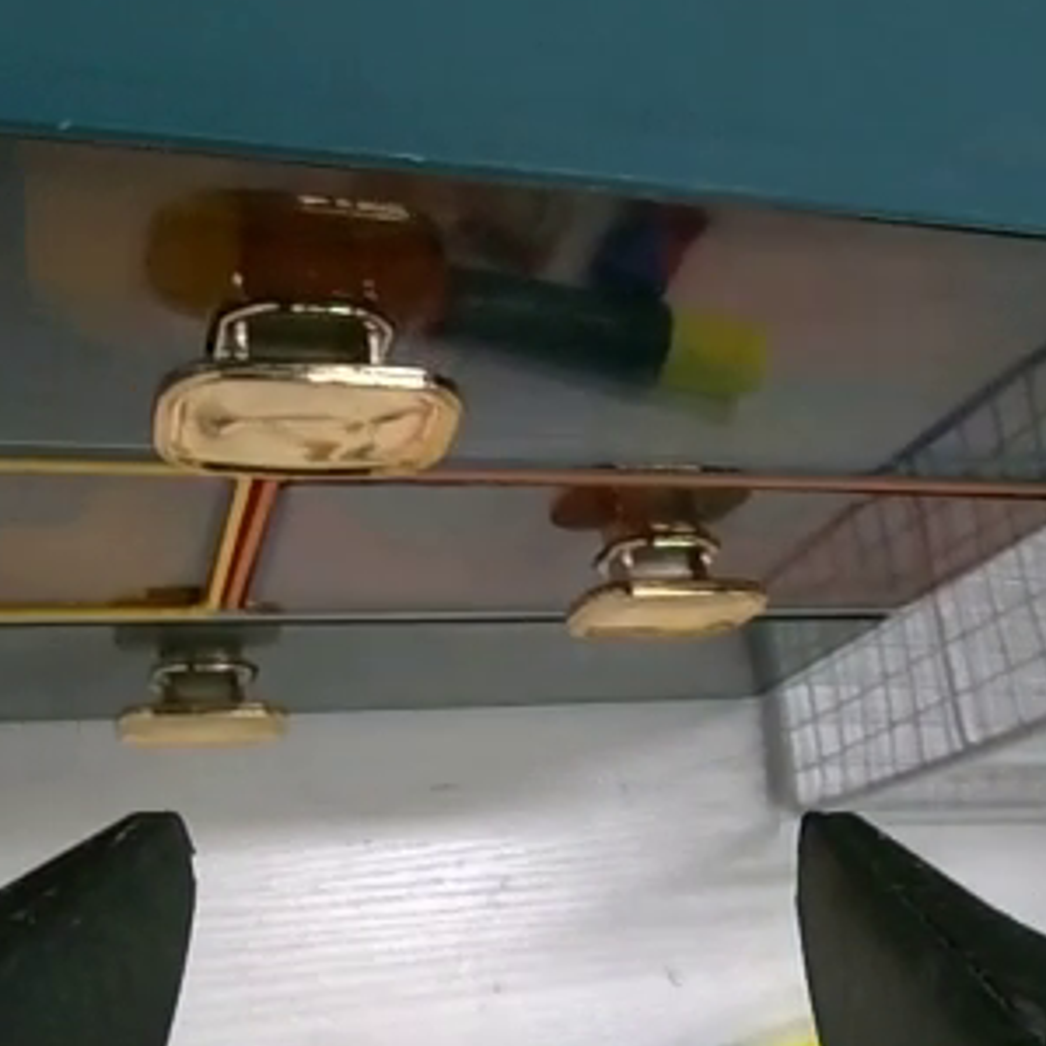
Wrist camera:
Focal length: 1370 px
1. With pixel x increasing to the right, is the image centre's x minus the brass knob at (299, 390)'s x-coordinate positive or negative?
positive
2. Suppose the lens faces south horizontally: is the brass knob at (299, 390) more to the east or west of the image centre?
east
